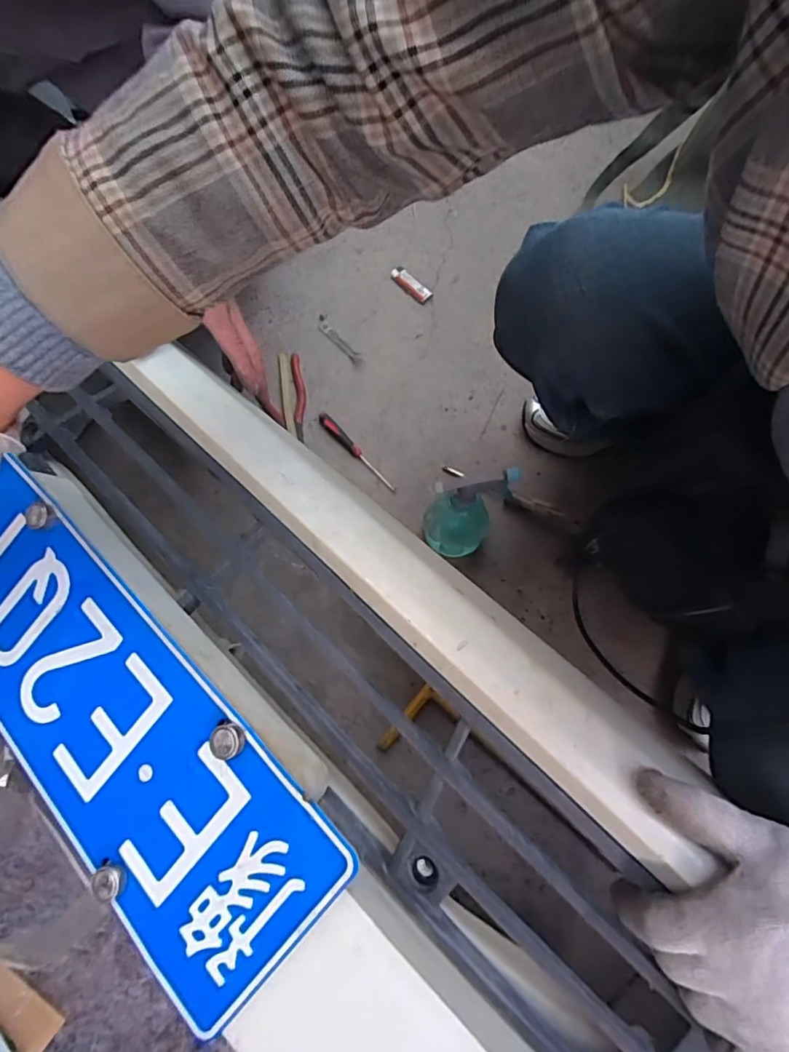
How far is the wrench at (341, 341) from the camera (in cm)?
82.9
